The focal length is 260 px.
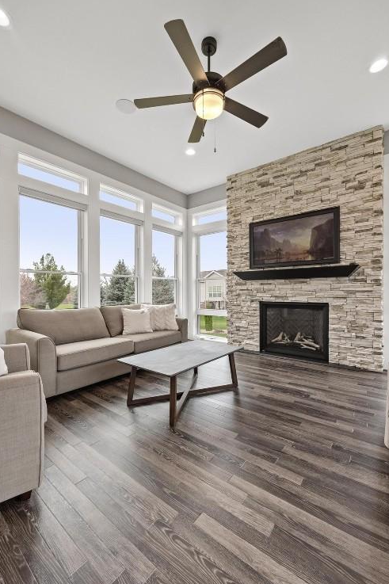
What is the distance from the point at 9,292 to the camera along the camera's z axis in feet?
10.3

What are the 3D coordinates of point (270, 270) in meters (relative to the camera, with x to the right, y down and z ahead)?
(1.26, -0.35, 4.30)

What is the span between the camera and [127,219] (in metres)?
4.67

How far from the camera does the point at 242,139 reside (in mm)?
3705

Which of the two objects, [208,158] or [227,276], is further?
[227,276]

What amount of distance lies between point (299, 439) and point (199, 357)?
1084 millimetres

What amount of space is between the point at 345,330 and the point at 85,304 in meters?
3.88

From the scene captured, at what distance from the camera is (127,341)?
10.9 feet

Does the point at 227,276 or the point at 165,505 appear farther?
the point at 227,276

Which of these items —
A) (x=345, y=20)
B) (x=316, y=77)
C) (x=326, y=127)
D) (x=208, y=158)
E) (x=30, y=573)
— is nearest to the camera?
(x=30, y=573)

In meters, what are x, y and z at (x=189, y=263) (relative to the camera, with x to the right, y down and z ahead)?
(-0.11, -0.64, 5.91)

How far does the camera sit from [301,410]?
7.87 ft

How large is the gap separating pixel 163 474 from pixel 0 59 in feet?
12.3

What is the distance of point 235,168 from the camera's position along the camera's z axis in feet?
15.3

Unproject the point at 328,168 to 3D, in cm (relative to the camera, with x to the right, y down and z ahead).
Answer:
(198, -183, 386)

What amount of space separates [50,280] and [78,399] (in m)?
1.82

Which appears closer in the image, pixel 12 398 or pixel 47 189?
pixel 12 398

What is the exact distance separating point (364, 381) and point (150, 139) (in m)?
4.27

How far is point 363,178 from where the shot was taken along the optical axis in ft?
11.8

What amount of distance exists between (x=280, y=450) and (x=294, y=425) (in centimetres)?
40

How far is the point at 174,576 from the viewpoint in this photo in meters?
1.00

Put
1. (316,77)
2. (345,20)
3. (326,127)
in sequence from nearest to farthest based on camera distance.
(345,20) < (316,77) < (326,127)

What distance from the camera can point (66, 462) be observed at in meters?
1.68
